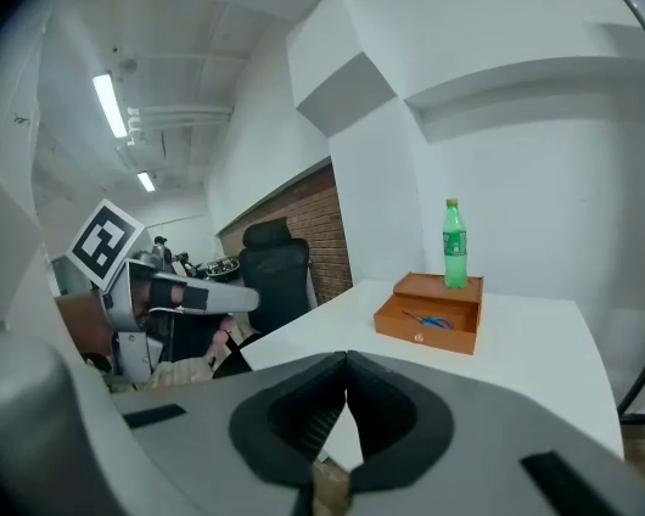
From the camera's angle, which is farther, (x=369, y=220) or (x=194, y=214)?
(x=194, y=214)

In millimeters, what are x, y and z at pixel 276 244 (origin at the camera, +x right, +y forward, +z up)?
(-269, 1080, 82)

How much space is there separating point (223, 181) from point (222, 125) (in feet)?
2.888

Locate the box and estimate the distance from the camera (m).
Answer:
(430, 313), 0.441 m

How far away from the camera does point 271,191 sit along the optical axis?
1.532 metres

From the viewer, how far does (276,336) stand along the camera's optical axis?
52.4cm

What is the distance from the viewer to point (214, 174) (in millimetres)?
3225

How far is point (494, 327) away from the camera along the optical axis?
30.4 centimetres

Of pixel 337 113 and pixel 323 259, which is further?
pixel 323 259

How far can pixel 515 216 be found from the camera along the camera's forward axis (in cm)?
43.7

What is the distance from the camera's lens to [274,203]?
1.835m

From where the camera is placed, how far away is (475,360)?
0.250m

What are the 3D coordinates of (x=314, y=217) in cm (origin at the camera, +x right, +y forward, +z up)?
(-6.3, 138.6, 30.9)

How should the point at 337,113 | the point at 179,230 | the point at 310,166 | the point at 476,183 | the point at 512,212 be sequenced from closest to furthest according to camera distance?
the point at 512,212, the point at 476,183, the point at 337,113, the point at 310,166, the point at 179,230

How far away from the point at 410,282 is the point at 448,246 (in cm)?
16.9

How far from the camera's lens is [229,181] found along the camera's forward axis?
8.205 feet

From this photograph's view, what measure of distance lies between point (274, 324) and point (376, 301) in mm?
739

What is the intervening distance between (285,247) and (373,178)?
0.612 m
